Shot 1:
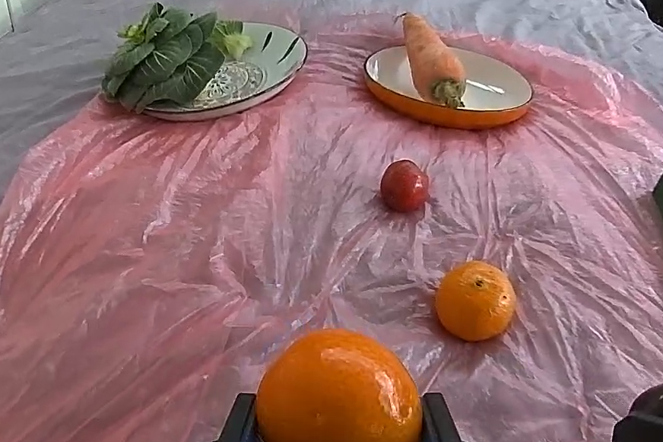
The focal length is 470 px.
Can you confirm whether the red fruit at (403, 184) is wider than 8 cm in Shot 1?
No.

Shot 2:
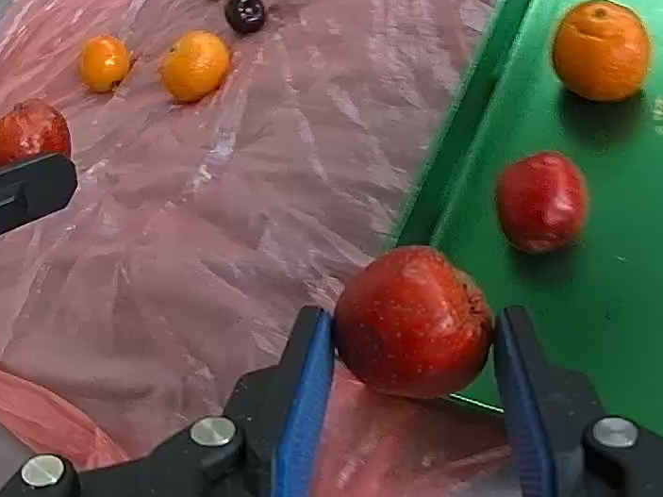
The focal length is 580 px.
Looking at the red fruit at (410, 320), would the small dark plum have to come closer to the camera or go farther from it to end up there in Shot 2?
closer

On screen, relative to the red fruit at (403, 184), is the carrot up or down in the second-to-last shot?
up

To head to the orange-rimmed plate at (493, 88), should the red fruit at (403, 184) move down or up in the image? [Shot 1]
up

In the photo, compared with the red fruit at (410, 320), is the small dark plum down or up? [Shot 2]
up

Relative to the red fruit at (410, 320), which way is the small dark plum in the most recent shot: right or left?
left

